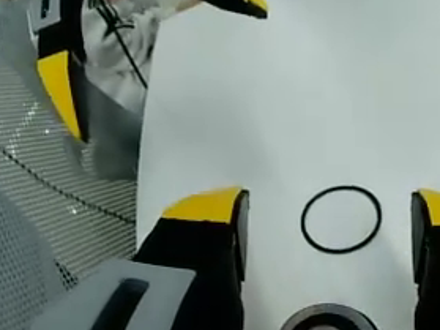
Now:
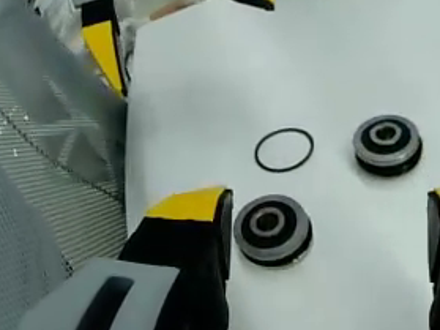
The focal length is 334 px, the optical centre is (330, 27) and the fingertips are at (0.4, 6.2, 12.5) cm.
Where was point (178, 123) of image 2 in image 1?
[193, 134]
